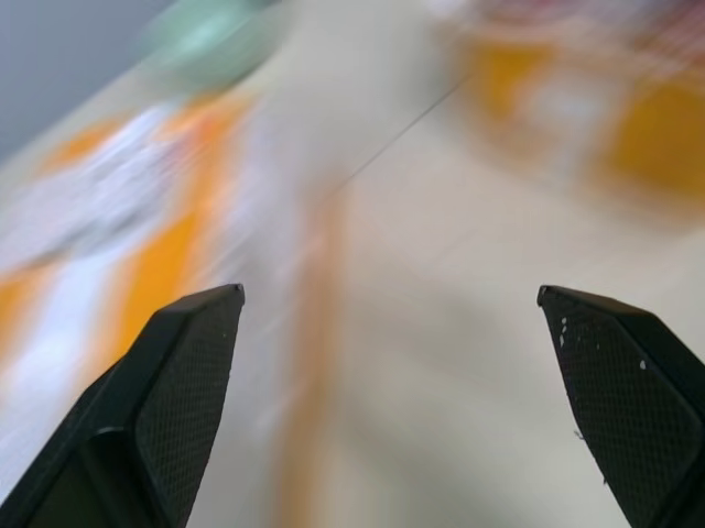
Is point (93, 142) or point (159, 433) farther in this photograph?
point (93, 142)

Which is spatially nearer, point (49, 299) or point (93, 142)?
point (49, 299)

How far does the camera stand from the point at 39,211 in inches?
9.89

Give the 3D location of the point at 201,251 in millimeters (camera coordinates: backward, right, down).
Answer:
(-193, -67, -6)

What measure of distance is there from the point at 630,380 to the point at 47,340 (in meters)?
0.224

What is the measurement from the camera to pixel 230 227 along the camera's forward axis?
21.3 cm

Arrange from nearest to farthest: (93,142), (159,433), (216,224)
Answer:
(159,433), (216,224), (93,142)

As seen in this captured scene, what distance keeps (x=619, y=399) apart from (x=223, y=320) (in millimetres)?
74

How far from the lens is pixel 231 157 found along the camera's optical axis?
0.230m

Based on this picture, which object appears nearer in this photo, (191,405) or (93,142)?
(191,405)

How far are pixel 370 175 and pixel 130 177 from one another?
15.3cm

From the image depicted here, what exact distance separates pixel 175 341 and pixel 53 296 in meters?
0.185

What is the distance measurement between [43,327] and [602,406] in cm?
22.7

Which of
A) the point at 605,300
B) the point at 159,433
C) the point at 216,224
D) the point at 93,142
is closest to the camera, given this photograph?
the point at 159,433

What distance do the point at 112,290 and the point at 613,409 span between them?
20.0 cm

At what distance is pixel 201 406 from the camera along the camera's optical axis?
0.075 meters

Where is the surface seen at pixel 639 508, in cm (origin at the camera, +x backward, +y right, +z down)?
(-6.8, 4.5, 3.8)

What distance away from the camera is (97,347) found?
0.605 feet

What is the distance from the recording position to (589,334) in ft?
0.269

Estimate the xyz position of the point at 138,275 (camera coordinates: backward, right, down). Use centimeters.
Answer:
(-19.9, -9.9, 0.5)

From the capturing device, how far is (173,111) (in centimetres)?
25.7

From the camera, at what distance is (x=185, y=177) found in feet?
0.733

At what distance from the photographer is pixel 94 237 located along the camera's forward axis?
22.4 centimetres
